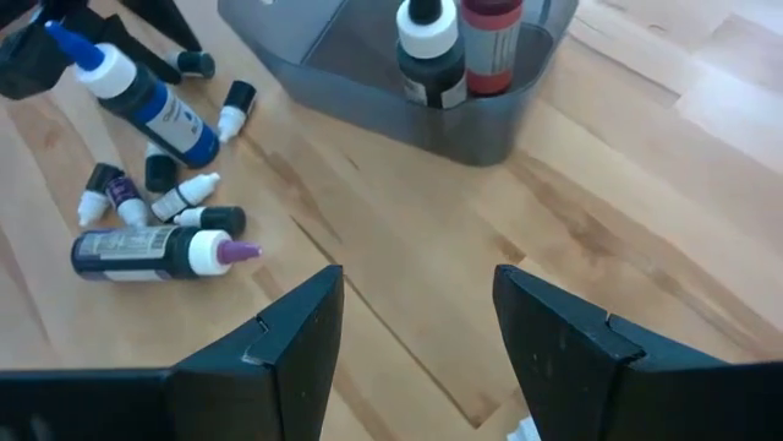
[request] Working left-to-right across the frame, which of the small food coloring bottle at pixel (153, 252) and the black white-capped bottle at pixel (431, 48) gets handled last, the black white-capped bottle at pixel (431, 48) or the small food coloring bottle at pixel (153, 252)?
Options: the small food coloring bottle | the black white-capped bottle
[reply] the black white-capped bottle
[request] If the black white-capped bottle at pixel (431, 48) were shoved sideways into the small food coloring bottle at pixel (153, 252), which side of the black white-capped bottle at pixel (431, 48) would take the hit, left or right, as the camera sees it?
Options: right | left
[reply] left
